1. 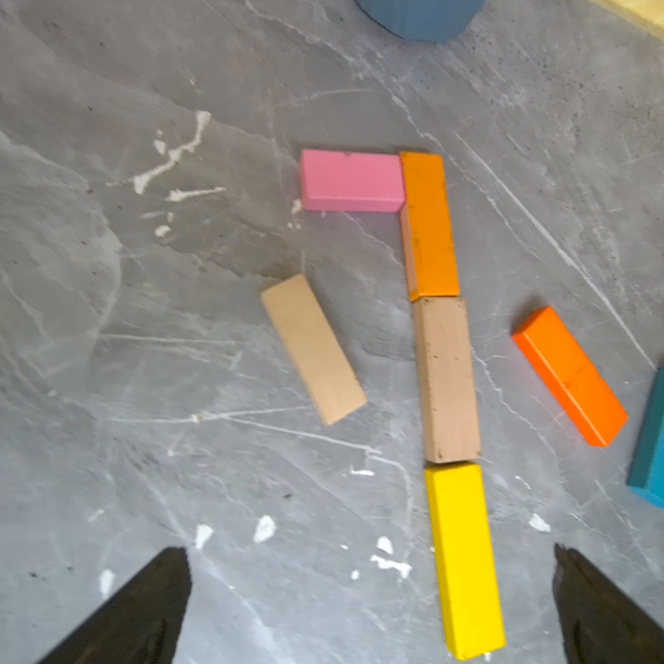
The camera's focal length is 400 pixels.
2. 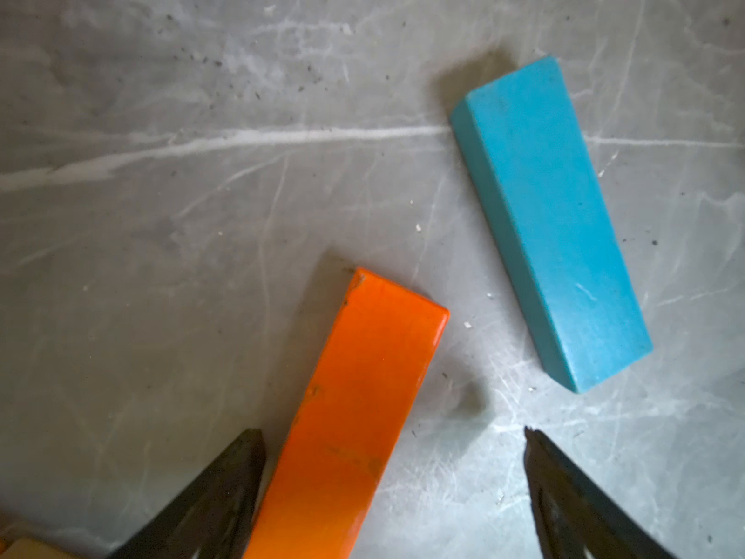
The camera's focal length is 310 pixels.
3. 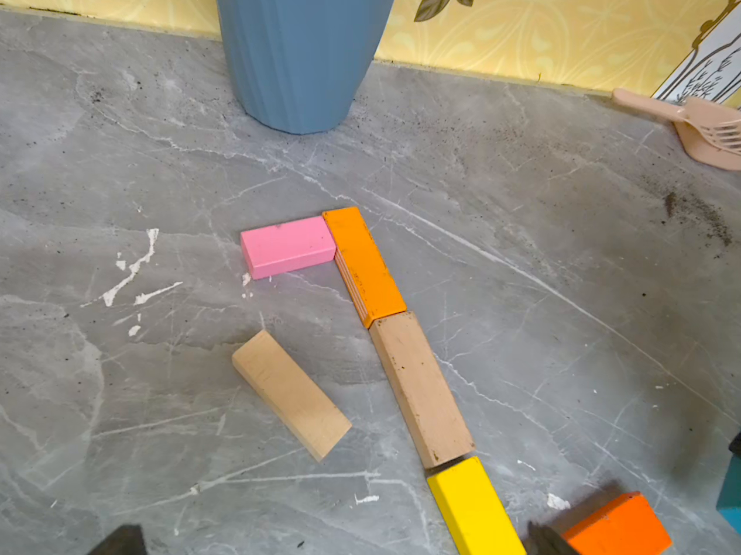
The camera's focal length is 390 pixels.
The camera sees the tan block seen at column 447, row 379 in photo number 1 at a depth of 23.0 centimetres.
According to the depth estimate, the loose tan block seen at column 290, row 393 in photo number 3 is 22.1 centimetres from the camera.
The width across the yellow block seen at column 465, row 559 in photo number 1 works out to 3.3 centimetres.
